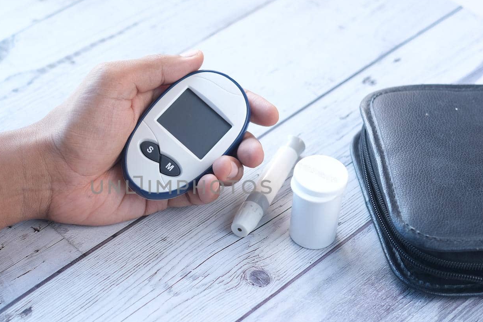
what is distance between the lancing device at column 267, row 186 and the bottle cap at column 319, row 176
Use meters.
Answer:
0.068
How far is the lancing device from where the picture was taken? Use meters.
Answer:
0.628
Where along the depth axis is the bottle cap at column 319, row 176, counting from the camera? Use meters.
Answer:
0.565
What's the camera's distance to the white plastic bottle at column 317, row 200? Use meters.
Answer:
0.564
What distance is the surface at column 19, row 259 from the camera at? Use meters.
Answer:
0.609
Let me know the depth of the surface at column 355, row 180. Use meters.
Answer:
0.646
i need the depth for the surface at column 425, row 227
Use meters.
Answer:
0.561
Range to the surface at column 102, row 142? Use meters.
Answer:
0.609
